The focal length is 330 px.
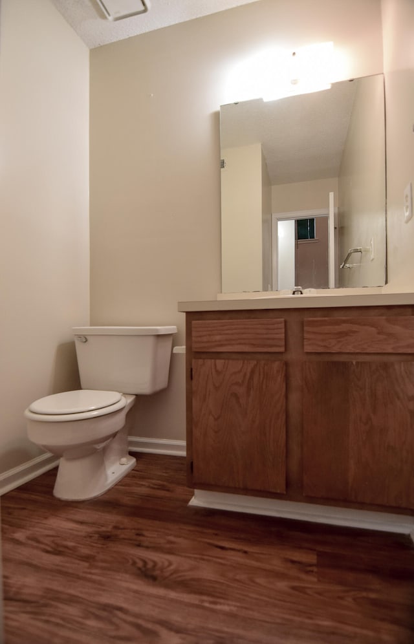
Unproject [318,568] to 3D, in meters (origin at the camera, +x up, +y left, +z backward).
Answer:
(-0.73, -0.33, -0.99)

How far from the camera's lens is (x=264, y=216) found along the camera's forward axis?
1.77 m

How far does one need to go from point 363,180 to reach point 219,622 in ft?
5.90

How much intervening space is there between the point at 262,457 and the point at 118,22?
2.37m

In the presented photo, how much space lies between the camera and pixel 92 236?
2082 mm

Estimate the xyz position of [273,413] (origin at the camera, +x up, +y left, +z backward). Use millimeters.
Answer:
(-319, -231, -1168)

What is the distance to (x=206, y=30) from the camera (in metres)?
1.86

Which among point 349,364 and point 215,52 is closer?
point 349,364

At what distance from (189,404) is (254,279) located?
2.60ft

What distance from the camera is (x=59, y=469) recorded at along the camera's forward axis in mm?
1433

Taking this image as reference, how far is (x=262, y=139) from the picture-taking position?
5.86ft

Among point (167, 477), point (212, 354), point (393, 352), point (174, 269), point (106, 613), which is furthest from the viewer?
point (174, 269)

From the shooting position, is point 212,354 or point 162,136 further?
point 162,136

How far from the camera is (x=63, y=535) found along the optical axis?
3.80 feet

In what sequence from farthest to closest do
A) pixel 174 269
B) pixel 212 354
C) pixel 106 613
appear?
pixel 174 269 → pixel 212 354 → pixel 106 613

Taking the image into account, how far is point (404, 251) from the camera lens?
129 centimetres

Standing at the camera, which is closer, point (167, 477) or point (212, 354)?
point (212, 354)

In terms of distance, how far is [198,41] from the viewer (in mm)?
1873

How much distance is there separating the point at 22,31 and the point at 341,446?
228 cm

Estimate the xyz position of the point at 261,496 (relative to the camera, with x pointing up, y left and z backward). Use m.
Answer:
(-0.63, -0.20, -1.20)

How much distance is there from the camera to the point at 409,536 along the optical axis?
1.13 meters

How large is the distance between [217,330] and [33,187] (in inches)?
47.9

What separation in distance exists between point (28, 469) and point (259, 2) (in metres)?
2.66
